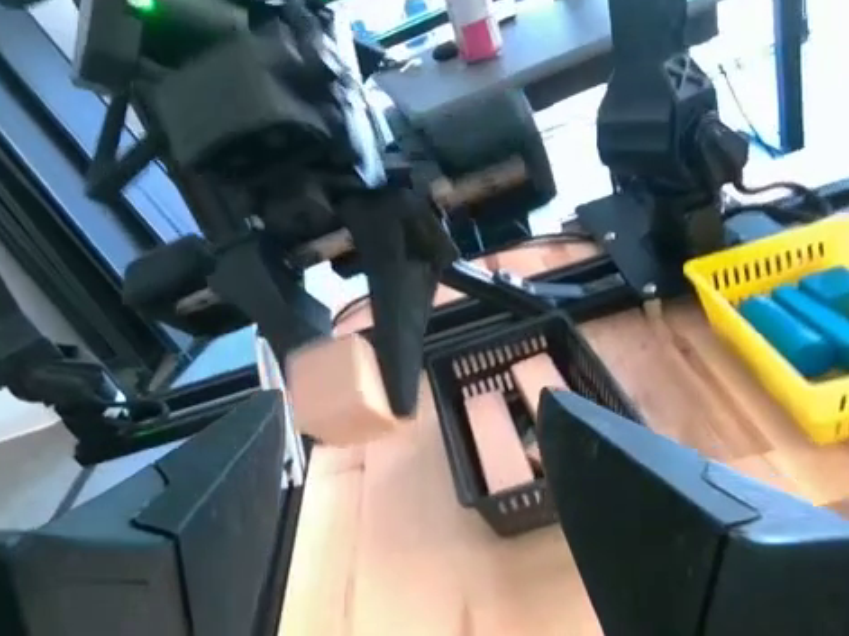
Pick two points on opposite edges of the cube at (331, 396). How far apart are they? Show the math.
Actual size ≈ 3.3 cm
Edges: (296, 415), (379, 372)
Size in pixels = √((379 - 296)² + (415 - 372)²) = 93 px
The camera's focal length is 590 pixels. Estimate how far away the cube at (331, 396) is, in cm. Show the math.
Depth = focal length · actual size / size in pixels = 590 · 3.3 / 93 = 20.9 cm
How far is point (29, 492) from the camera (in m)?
2.297
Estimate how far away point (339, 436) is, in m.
0.205
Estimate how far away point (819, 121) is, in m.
2.336
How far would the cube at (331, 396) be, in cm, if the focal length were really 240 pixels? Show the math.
Depth = focal length · actual size / size in pixels = 240 · 3.3 / 93 = 8.5 cm
